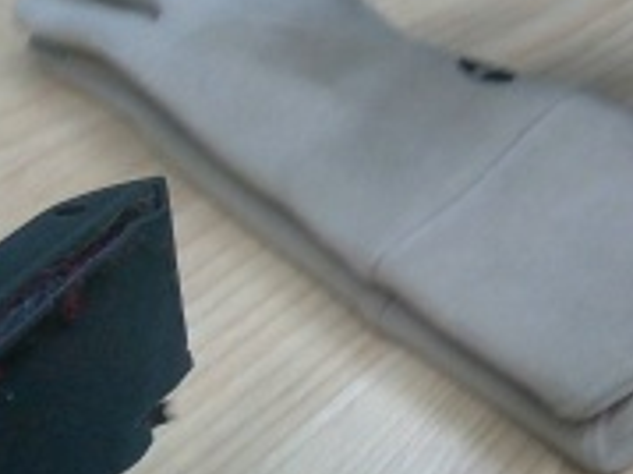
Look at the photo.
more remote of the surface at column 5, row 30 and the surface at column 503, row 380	surface at column 5, row 30
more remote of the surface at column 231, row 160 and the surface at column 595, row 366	surface at column 231, row 160
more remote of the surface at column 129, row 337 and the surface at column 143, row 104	surface at column 143, row 104
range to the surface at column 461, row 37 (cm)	27.6
